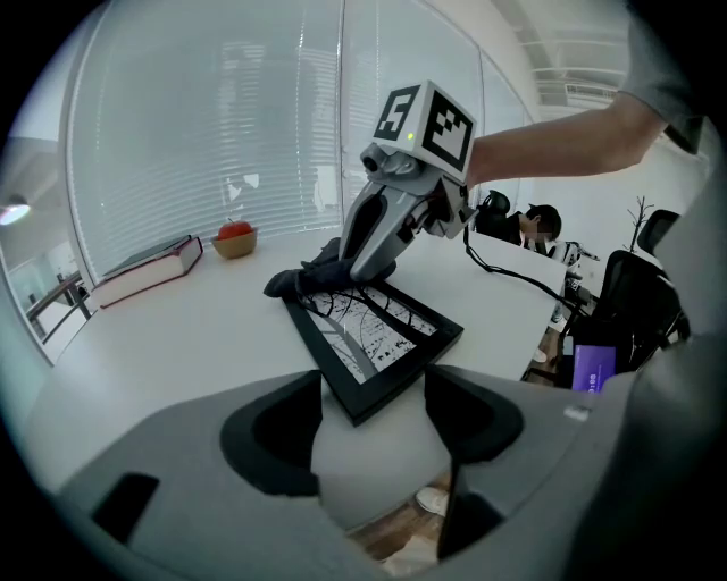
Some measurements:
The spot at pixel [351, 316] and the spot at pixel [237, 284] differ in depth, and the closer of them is the spot at pixel [351, 316].
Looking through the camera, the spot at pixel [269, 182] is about 46.7 centimeters away.
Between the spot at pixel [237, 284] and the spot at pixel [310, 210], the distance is 44.6 centimeters.
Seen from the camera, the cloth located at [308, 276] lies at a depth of 17.2 centimeters.
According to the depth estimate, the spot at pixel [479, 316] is 16.7 centimeters from the camera.
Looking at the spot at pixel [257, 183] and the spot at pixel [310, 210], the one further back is the spot at pixel [310, 210].
